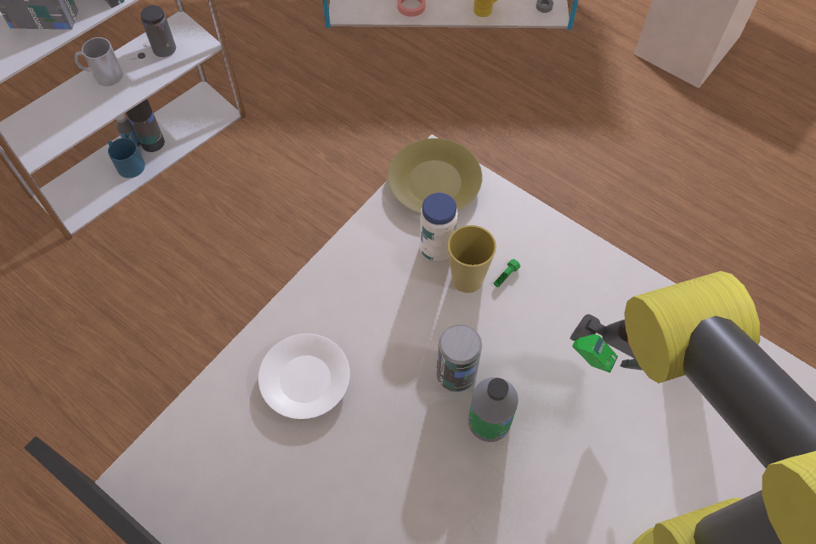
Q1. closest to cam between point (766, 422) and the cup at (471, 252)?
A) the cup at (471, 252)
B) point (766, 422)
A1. B

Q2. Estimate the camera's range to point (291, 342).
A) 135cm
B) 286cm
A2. A

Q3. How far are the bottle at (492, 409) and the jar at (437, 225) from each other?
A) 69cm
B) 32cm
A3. B

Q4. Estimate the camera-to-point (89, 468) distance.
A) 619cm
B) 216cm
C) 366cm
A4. B

